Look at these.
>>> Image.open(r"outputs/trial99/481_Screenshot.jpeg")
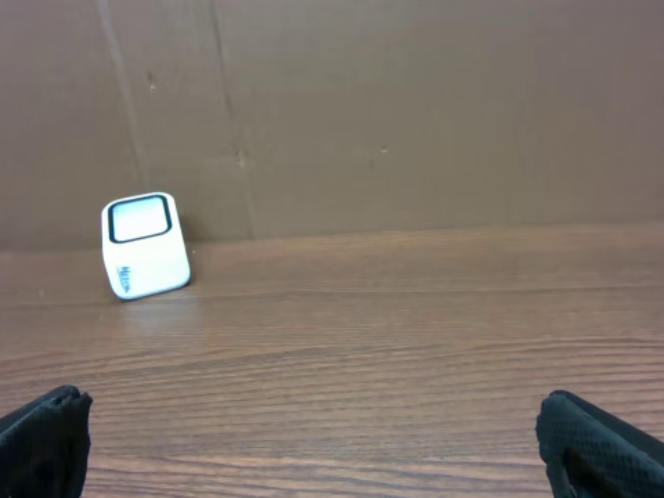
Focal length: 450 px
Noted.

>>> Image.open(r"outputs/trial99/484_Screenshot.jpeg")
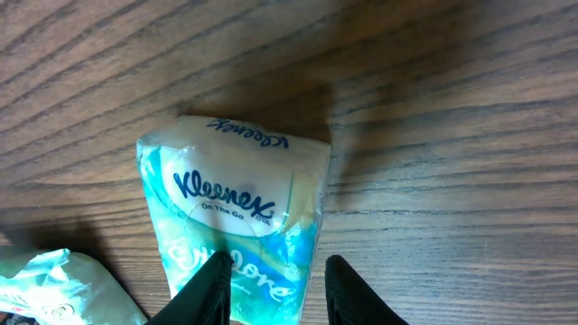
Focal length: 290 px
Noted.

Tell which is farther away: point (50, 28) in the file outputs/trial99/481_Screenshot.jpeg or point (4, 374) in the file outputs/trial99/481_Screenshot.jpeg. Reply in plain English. In terms of distance to the camera, between point (50, 28) in the file outputs/trial99/481_Screenshot.jpeg and point (4, 374) in the file outputs/trial99/481_Screenshot.jpeg the larger belongs to point (50, 28) in the file outputs/trial99/481_Screenshot.jpeg.
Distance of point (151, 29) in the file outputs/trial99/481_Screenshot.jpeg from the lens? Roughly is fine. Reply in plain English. The z-distance from the camera to point (151, 29) in the file outputs/trial99/481_Screenshot.jpeg is 546 millimeters.
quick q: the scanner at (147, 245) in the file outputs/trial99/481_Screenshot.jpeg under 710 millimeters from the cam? yes
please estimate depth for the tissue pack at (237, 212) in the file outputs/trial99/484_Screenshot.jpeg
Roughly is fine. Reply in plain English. The depth of the tissue pack at (237, 212) in the file outputs/trial99/484_Screenshot.jpeg is 81 millimeters.
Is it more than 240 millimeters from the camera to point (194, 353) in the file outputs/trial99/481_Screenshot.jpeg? yes
